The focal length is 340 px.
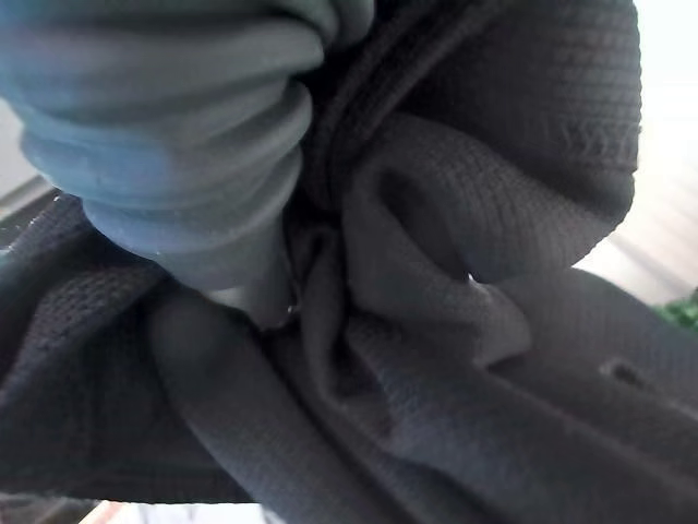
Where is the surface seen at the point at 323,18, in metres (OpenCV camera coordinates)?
(-0.002, -0.053, 0.070)

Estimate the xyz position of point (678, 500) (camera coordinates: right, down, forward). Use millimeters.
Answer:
(68, 43, 66)

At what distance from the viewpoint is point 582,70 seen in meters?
0.071

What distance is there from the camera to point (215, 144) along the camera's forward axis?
7.0 centimetres

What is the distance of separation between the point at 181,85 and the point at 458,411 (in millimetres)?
90

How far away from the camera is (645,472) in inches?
2.93

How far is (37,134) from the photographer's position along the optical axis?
6.9 cm

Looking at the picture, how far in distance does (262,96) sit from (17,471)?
9.5 cm

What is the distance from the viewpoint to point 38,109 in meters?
0.061

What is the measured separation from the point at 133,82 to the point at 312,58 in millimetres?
35

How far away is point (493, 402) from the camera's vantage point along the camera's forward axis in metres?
0.084

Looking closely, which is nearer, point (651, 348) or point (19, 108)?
point (19, 108)

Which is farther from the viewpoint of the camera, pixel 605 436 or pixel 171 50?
pixel 605 436

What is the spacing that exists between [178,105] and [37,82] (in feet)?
0.074

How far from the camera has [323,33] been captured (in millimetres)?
73

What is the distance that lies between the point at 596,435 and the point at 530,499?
0.022 meters

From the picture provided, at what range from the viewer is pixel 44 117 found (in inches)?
2.49

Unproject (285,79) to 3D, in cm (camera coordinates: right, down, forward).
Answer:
(-1.0, -4.3, 7.4)

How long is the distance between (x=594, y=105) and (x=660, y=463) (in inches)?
3.08

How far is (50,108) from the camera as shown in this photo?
0.061m

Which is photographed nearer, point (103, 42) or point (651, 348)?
point (103, 42)
